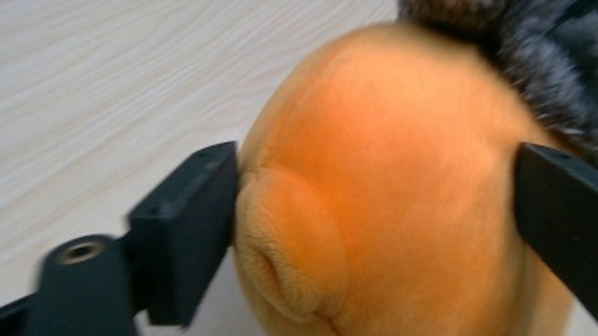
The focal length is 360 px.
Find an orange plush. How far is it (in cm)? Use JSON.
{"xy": [385, 253], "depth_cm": 8.0}
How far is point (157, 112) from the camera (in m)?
0.23
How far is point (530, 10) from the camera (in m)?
0.10
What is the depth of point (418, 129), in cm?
8.5
